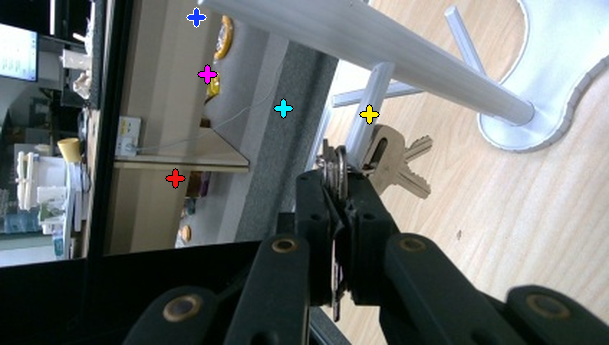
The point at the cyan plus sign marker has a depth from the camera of 1.69 m.
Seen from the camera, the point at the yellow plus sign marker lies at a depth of 0.11 m.
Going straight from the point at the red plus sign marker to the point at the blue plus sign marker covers 0.83 m.
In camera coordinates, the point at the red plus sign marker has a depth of 1.73 m.
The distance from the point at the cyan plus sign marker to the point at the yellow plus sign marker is 1.62 m.
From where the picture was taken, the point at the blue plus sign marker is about 1.43 m away.
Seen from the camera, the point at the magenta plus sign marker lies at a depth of 1.58 m.
